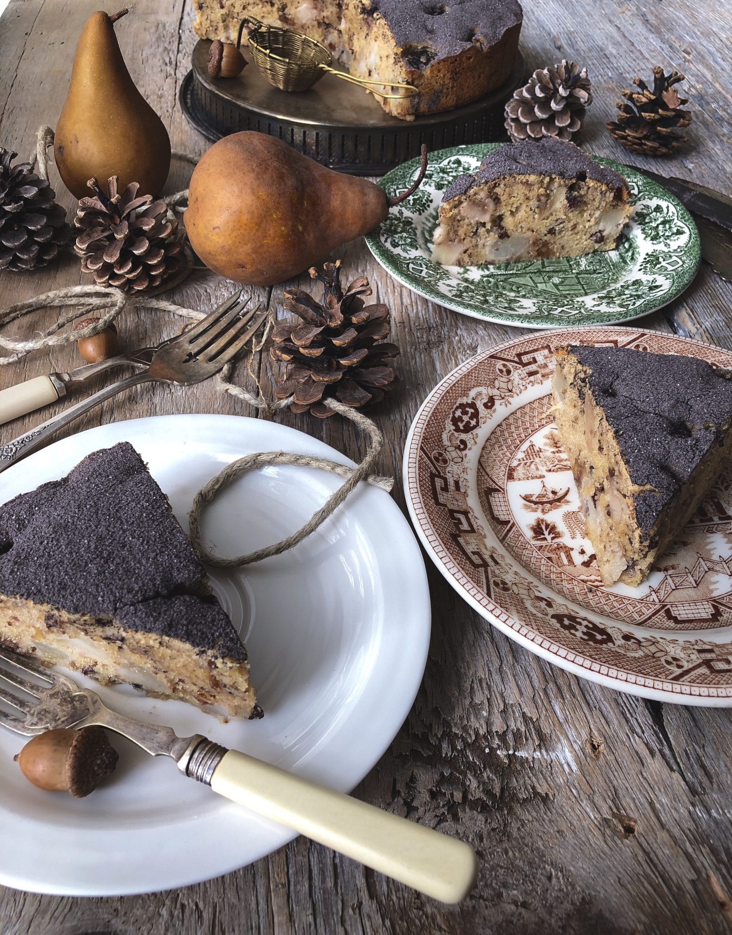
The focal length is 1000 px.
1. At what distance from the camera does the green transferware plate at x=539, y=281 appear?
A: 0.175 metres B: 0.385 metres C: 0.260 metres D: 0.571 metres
D
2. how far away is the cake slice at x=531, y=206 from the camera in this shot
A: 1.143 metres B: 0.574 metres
B
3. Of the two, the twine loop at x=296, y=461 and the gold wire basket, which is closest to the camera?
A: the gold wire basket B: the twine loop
B
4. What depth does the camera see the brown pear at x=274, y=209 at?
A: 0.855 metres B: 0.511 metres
B
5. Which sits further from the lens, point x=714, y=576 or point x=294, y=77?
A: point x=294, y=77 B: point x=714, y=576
A
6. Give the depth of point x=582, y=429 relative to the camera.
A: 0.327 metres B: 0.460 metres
B
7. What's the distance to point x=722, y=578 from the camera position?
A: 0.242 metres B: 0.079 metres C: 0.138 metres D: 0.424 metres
D
